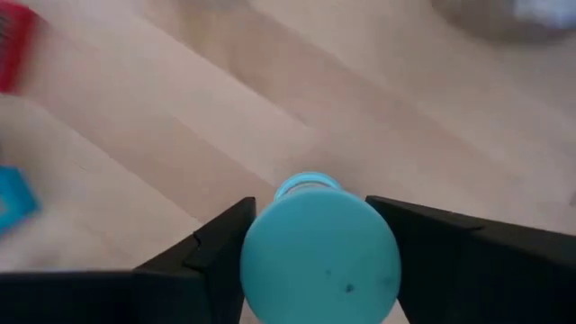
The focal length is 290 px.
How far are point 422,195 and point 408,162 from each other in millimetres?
23

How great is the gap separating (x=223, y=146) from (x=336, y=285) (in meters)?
0.137

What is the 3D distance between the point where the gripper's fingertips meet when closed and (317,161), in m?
0.084

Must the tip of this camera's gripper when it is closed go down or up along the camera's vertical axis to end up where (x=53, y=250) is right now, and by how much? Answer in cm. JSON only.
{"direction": "down", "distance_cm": 4.4}

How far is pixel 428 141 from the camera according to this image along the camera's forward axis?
18.6 centimetres

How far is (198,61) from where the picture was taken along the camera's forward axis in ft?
0.655

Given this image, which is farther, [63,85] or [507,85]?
[63,85]

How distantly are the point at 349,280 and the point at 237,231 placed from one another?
33 mm

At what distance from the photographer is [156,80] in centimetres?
20.1

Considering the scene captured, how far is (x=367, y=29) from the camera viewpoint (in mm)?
192

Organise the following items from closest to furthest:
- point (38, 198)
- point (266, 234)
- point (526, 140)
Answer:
point (266, 234) < point (526, 140) < point (38, 198)

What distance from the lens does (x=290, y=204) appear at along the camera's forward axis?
83 millimetres

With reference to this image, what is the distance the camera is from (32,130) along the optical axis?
0.207 metres

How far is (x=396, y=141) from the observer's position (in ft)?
0.614

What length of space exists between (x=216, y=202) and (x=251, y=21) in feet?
0.409

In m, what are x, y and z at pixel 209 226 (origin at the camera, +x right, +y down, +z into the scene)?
(-0.021, 0.018, 0.079)

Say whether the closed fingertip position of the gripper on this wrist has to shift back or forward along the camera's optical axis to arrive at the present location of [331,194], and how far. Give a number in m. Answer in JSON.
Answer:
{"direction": "back", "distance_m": 0.027}

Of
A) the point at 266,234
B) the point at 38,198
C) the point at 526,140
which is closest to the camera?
the point at 266,234

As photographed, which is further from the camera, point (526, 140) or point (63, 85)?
point (63, 85)

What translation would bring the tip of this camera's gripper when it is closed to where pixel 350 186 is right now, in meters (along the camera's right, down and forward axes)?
(0.030, -0.002, 0.079)

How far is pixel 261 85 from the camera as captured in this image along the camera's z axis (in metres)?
0.196

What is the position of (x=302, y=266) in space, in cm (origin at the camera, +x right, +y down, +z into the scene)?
(0.4, 2.9, 7.9)

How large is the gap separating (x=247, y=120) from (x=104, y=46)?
116 mm

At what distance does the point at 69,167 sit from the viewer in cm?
20.4

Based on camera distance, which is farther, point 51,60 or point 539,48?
point 51,60

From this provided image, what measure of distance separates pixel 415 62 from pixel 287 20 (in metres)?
0.089

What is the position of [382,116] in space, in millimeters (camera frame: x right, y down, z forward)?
(61, -29, 189)
